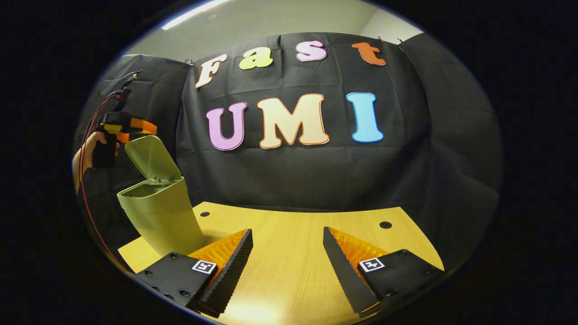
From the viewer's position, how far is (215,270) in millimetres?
65

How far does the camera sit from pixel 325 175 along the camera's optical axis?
0.723m

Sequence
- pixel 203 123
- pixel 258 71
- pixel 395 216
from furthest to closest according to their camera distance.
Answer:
pixel 203 123 > pixel 258 71 > pixel 395 216

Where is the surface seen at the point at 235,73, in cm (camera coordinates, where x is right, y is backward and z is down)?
(-33.4, -72.2, -77.8)

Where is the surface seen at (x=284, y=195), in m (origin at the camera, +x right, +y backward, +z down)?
(-0.003, -0.812, 0.114)

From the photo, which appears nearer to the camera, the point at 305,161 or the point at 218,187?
the point at 305,161

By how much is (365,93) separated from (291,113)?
1.378 ft

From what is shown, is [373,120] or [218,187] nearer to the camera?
[373,120]

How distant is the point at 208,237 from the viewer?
1.607 feet

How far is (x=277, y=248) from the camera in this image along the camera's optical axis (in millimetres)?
443

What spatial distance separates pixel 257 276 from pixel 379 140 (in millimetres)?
804

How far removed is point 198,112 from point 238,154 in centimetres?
51.1

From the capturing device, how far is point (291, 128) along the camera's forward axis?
70.9 centimetres

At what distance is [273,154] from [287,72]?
1.835 feet

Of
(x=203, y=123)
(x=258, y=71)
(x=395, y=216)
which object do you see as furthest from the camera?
(x=203, y=123)

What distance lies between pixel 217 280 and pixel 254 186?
2.610ft

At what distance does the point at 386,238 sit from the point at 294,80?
0.942 m

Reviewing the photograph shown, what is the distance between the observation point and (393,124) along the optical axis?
0.575 metres

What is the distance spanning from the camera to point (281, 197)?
0.822 metres

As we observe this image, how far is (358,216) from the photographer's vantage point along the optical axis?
59.5cm

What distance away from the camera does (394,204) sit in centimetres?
68.8

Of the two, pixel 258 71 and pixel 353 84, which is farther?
pixel 258 71

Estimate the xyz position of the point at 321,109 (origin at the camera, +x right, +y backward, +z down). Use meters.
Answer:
(0.178, -0.654, -0.378)
